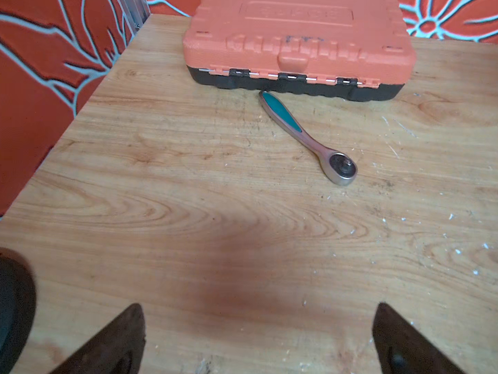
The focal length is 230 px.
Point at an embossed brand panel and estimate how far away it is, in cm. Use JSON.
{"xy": [295, 12], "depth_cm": 29.0}
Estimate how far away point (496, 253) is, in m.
0.20
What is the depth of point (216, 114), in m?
0.28
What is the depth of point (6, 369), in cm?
16.3
